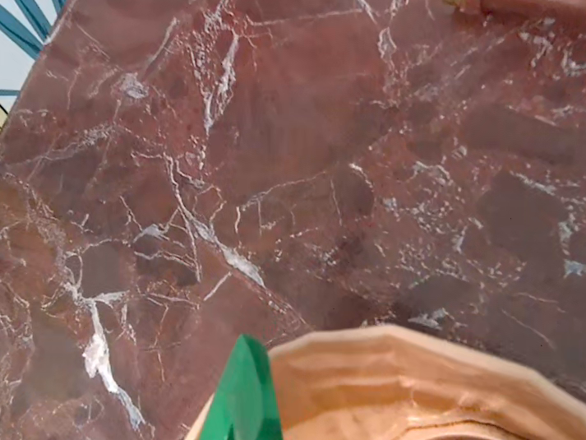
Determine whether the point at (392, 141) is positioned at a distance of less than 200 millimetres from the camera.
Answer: No
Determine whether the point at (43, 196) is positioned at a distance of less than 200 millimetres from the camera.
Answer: No
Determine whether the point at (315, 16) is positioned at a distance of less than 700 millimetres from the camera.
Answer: Yes
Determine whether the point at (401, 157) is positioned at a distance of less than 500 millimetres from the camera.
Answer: Yes
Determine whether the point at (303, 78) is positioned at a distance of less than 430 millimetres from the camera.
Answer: Yes
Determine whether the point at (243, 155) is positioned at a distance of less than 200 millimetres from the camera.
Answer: No
